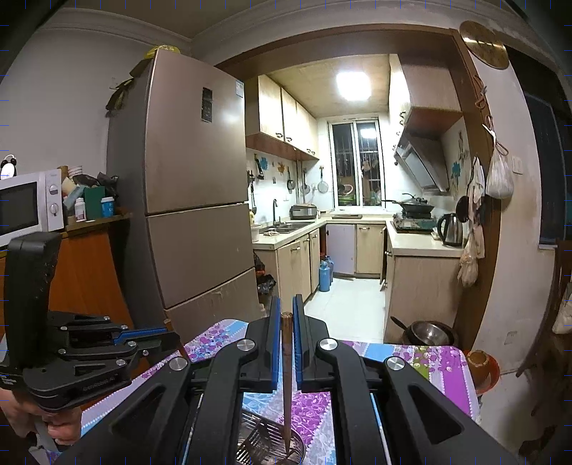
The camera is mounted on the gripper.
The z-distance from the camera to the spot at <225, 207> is 96.2 cm.
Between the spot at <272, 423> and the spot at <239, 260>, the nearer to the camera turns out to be the spot at <272, 423>.
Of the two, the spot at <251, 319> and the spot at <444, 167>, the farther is the spot at <444, 167>.
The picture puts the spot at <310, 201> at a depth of 328.3 cm.
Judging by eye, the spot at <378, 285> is 257.8 cm from the camera.
